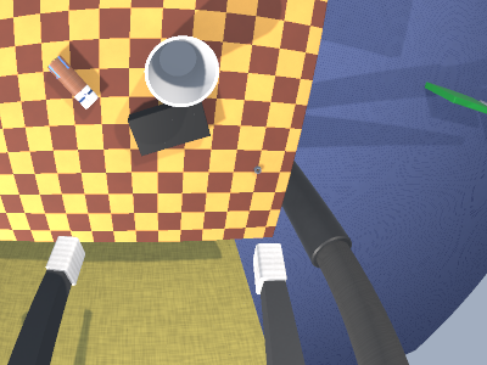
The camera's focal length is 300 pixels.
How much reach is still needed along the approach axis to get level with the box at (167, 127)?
25.3 centimetres

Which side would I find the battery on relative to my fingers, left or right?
left

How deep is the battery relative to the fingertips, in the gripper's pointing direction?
24.5 centimetres

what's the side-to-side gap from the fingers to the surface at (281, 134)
11.0 centimetres to the right

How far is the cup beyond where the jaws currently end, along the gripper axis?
28.1 centimetres

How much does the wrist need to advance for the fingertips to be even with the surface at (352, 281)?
17.8 centimetres

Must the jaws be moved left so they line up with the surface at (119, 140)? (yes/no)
yes

